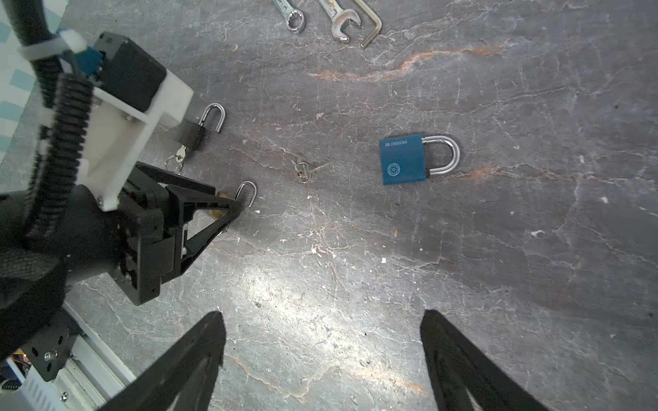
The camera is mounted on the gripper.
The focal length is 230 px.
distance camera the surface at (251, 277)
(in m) Maybe 0.234 m.
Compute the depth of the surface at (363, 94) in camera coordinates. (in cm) The surface at (363, 94) sits about 22.4 cm away.
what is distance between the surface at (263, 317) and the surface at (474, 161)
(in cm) The distance is about 23.2 cm.
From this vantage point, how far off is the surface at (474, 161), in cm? About 18.9 cm.
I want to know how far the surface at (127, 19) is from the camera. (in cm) It's 34.6 cm away.
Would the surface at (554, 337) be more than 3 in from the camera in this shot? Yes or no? Yes
